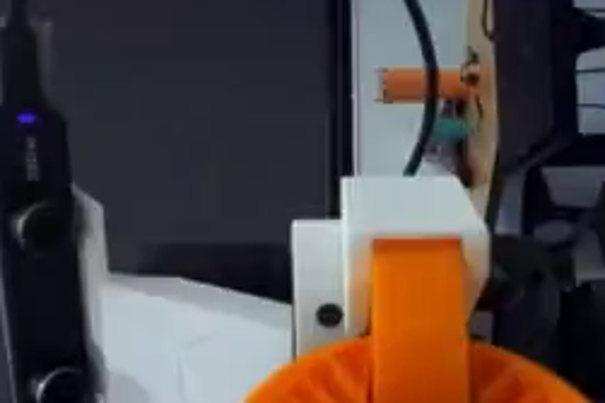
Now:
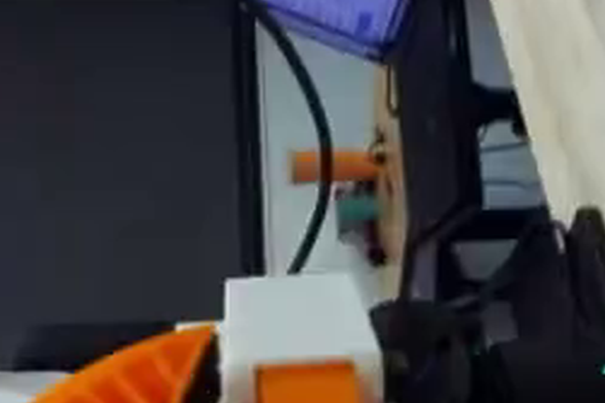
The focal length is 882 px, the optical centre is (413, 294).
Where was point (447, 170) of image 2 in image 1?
[542, 96]
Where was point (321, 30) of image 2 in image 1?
out of view
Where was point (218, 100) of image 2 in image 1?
[309, 14]
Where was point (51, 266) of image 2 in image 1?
[143, 174]
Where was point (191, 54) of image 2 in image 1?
out of view
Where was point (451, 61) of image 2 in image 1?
out of view
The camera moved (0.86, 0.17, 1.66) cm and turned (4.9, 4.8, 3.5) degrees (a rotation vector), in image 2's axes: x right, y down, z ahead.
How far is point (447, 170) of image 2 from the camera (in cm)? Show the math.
Match in image 1: (542, 96)
Lens distortion: small
Without the rotation = (542, 96) rotated by (-4.9, -4.8, -3.5) degrees = (456, 170)
Shift in x = 456 - 447 = 9 px, too small to triangulate
Depth: about 90.3 cm
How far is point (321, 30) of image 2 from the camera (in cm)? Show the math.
Match in image 1: out of view, so can't triangulate
Depth: about 111.8 cm
